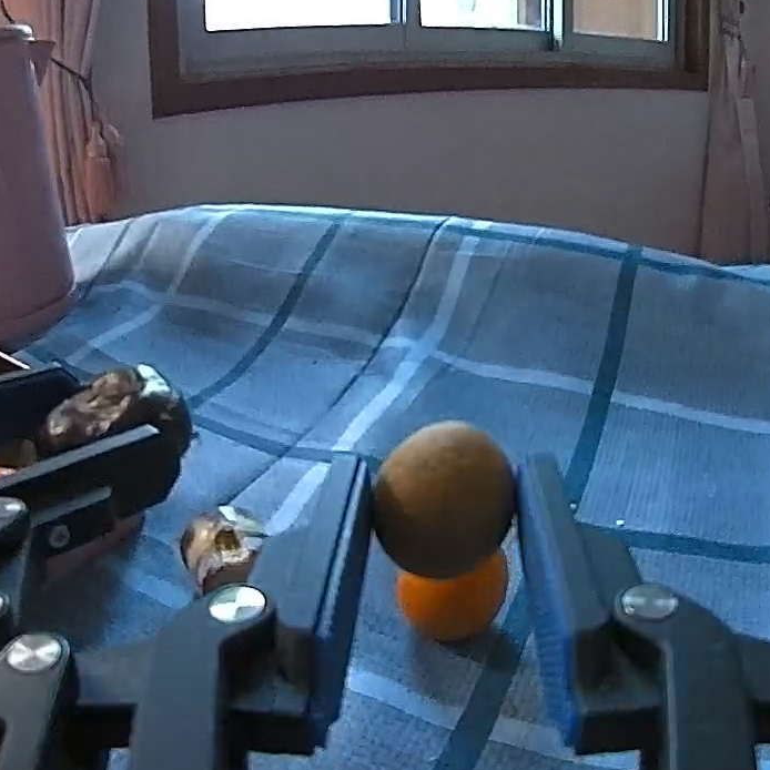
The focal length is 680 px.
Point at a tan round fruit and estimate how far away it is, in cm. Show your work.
Pixel: (442, 502)
Endpoints: (389, 555), (498, 446)
Size in pixels = sqrt((498 - 389)^2 + (555 - 446)^2) = 154 px
Real size: about 2.7 cm
Depth = focal length * real size / size in pixels = 680 * 2.7 / 154 = 11.9 cm
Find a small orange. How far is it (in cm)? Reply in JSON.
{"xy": [447, 611], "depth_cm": 19.3}
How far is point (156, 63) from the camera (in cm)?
111.6
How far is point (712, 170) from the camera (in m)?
2.30
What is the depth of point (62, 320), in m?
0.46
